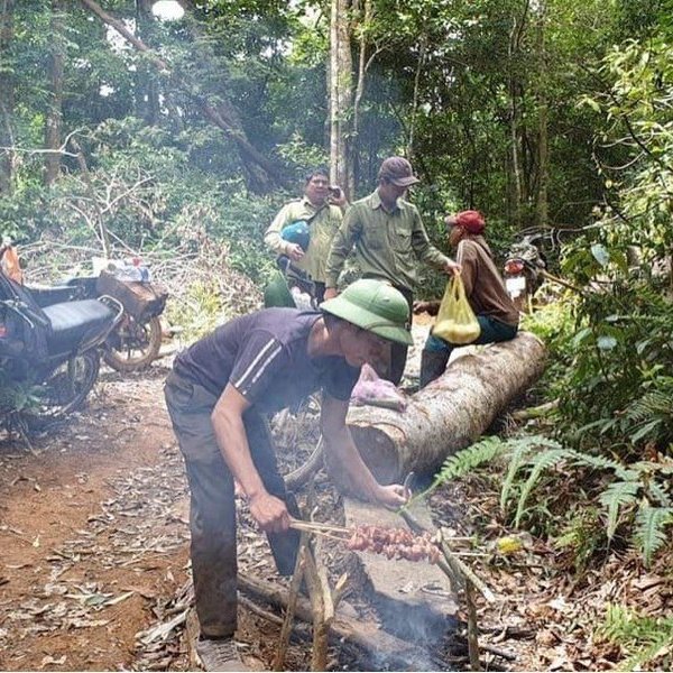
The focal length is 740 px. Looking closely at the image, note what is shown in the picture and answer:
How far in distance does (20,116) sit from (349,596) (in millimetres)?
5390

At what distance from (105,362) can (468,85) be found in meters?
2.88

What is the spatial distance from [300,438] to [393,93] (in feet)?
7.70

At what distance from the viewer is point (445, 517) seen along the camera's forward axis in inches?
107

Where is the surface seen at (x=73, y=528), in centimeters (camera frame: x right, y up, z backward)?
(-98, -72, -276)

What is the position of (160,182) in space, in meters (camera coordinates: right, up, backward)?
(-1.36, 1.20, -5.73)

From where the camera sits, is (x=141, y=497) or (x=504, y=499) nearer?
(x=504, y=499)

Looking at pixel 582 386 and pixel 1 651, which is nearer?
pixel 1 651

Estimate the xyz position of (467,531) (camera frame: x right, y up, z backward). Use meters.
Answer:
(0.46, -0.69, -2.60)

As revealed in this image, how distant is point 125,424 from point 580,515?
2.48 meters

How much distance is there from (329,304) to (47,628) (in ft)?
4.09

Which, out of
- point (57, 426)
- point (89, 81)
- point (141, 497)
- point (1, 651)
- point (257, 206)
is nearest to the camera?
point (1, 651)

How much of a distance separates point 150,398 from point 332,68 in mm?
2309

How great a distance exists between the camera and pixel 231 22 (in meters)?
5.08

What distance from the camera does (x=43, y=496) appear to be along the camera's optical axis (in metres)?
2.97

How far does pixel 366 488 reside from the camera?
2061 mm

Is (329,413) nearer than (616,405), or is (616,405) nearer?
(329,413)

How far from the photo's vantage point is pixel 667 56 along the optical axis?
351 cm

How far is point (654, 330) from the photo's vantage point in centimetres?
259

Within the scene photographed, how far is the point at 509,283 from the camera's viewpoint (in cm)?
483

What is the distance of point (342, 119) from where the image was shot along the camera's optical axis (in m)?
4.85

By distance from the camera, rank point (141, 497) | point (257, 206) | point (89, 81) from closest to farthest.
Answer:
point (141, 497), point (257, 206), point (89, 81)

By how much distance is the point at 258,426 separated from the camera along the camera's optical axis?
2.05 m
